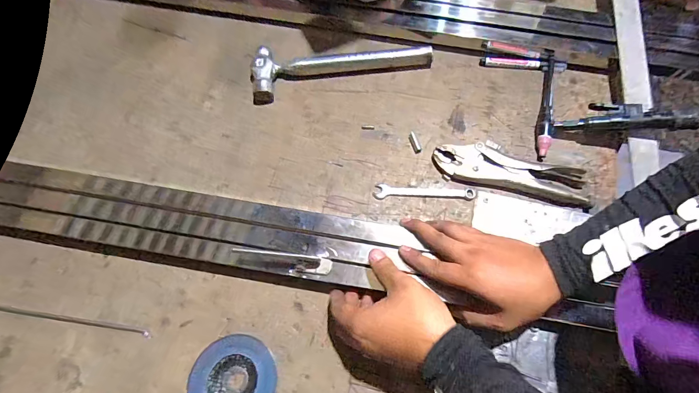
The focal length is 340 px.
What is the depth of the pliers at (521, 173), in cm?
48.5
